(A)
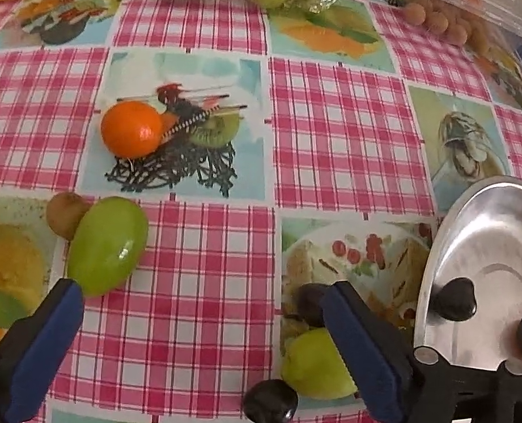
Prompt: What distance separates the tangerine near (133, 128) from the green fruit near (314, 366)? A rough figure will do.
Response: 158 mm.

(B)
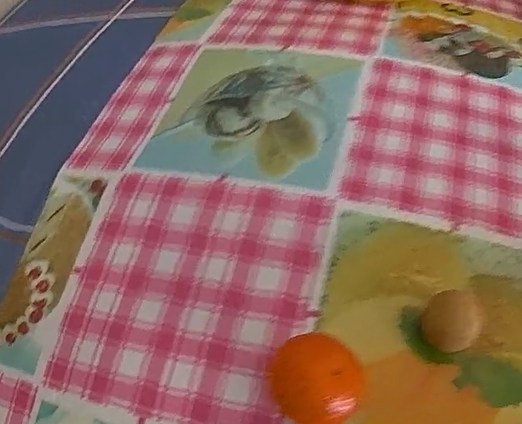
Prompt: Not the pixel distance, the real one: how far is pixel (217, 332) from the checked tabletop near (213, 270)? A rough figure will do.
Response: 32 mm.

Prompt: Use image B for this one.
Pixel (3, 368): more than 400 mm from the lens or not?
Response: Nope.

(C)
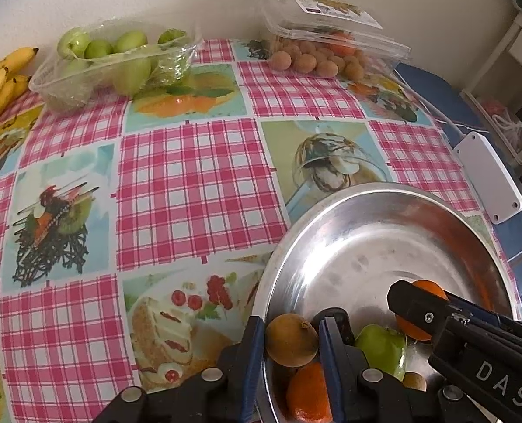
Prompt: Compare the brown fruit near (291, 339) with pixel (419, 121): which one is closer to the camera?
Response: The brown fruit near (291, 339).

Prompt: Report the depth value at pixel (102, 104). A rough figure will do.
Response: 235 mm.

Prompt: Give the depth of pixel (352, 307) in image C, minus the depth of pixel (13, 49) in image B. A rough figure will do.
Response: -227 mm.

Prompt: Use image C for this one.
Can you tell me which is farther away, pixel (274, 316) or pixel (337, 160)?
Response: Pixel (337, 160).

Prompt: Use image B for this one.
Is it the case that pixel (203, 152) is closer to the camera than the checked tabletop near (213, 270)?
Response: Nope.

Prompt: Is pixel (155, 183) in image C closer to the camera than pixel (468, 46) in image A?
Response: Yep.

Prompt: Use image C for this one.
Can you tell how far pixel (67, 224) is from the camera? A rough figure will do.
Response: 169 mm.

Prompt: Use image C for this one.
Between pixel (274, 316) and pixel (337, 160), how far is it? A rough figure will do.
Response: 151 mm.

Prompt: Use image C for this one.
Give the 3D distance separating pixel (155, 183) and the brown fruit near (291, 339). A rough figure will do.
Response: 150 mm.

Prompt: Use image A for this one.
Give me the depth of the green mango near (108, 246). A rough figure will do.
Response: 153 mm.

